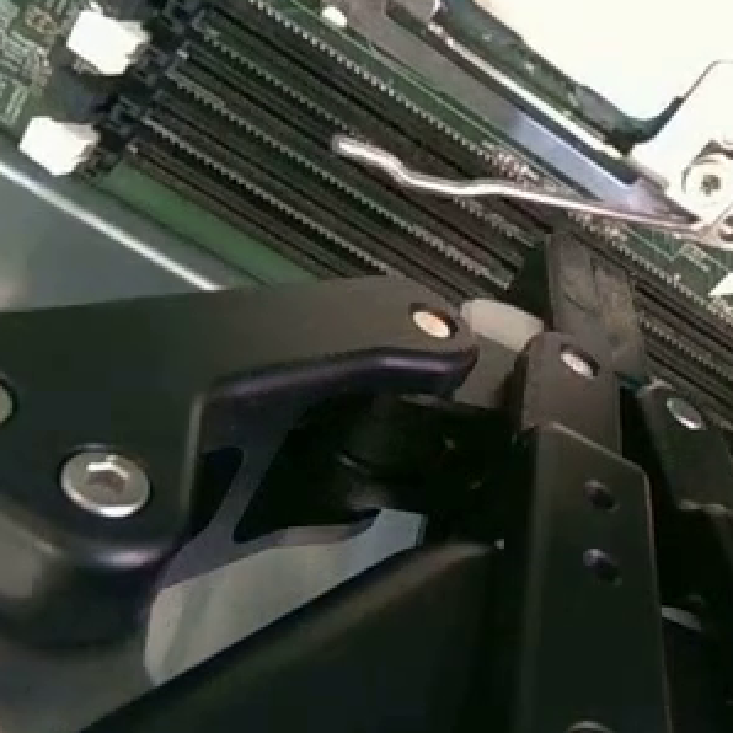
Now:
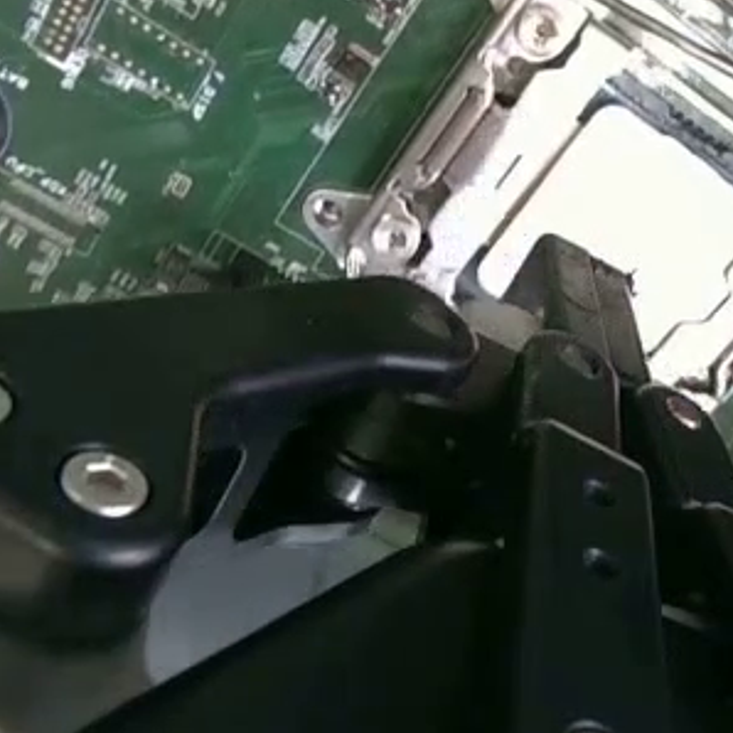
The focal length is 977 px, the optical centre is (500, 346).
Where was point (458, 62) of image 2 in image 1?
out of view
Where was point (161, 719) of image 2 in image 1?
on the gripper
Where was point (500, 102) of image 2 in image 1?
out of view
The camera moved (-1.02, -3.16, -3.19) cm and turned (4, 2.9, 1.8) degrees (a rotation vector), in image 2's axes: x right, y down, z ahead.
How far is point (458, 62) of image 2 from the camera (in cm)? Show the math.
In image 1: out of view, so can't triangulate
Depth by eye: about 17.4 cm
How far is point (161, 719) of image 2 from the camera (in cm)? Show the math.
In image 1: it moves with the camera, so can't triangulate
Depth by eye: about 6.1 cm
